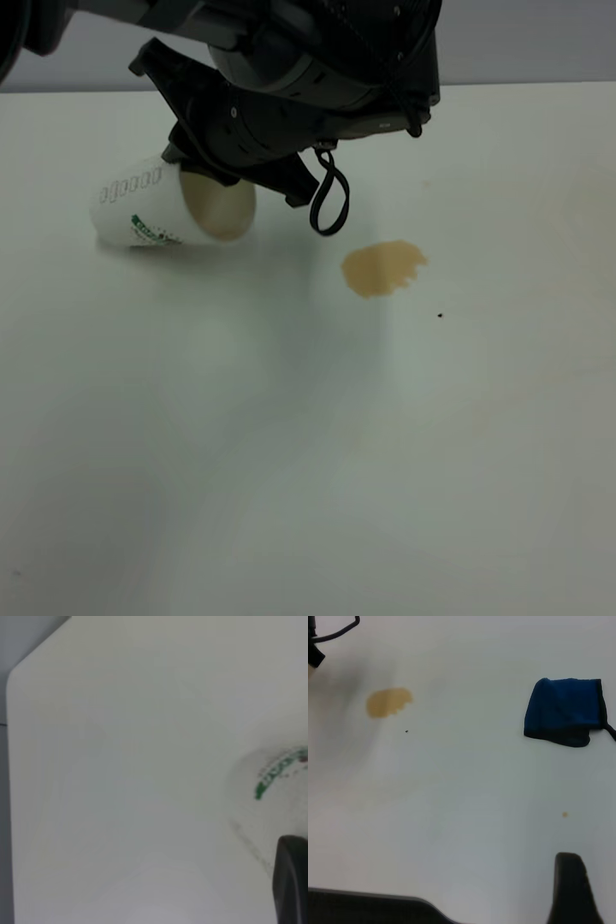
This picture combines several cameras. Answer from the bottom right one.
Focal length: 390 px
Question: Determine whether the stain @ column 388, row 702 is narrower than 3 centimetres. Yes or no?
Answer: no

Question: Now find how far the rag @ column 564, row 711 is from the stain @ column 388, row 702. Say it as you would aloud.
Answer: twenty-eight centimetres

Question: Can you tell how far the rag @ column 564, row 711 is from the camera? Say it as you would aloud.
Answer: sixty centimetres

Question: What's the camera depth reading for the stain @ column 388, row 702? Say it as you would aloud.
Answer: sixty-two centimetres

